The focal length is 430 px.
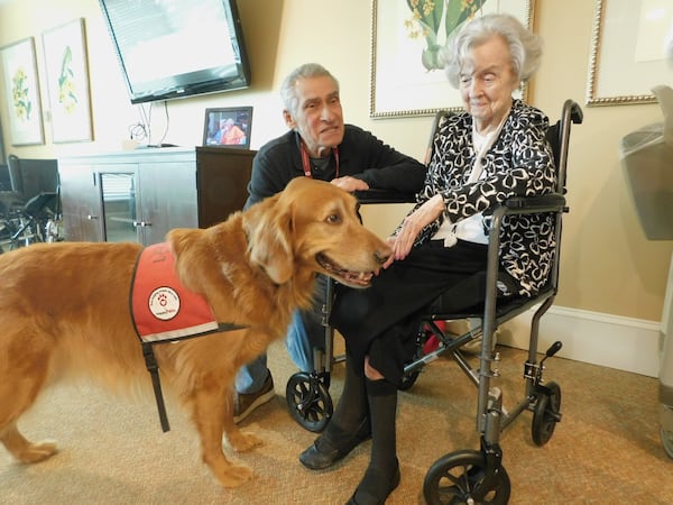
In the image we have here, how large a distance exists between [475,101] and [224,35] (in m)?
2.13

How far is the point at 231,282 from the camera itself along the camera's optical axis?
1.17 meters

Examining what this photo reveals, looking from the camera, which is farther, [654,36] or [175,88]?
[175,88]

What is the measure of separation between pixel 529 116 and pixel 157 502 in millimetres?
1568

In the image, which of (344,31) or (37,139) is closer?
(344,31)

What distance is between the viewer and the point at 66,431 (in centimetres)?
156

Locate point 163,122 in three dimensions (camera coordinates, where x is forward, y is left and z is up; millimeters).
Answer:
(3678, 1493, 1116)

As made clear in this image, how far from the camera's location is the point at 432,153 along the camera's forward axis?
1564 mm

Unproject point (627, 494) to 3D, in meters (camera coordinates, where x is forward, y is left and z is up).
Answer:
(1.22, -0.83, -0.69)

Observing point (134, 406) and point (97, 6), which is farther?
point (97, 6)

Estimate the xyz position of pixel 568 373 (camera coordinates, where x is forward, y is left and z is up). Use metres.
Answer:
(1.94, -1.05, -0.55)

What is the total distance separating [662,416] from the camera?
53.9 inches

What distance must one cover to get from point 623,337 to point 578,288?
27cm

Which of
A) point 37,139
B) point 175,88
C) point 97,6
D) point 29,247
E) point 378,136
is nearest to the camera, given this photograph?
point 29,247

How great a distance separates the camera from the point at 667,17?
166 centimetres

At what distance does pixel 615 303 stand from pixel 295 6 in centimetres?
246

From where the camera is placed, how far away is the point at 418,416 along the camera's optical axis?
161 cm

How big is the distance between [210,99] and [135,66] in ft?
2.75

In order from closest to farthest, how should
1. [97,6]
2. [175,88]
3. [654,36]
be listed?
[654,36] → [175,88] → [97,6]

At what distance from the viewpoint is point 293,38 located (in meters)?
2.72

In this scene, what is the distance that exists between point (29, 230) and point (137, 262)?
4.31 meters

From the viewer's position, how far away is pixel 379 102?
2.42m

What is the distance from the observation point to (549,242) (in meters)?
1.28
